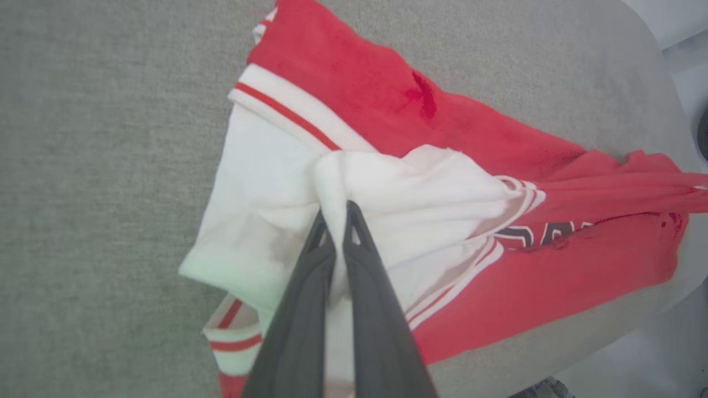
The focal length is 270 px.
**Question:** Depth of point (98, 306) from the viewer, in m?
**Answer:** 0.101 metres.

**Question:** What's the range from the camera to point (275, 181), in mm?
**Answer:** 127 millimetres.

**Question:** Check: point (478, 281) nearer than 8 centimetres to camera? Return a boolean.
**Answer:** False

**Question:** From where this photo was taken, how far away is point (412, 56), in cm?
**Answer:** 17.7 centimetres.

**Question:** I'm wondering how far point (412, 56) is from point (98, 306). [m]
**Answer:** 0.206 metres.

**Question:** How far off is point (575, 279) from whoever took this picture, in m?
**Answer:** 0.196 metres.

